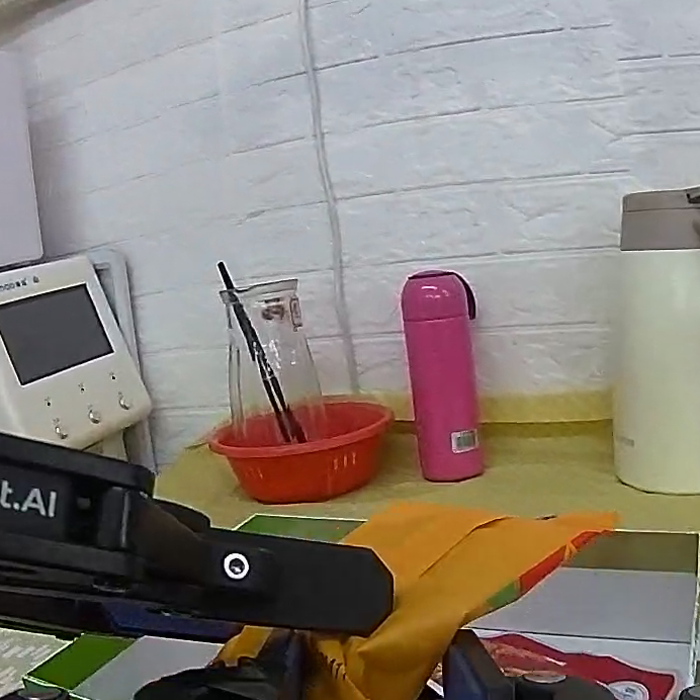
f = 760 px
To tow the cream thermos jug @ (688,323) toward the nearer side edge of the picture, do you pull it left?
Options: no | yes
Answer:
no
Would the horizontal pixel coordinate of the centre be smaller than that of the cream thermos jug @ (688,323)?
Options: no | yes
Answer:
yes
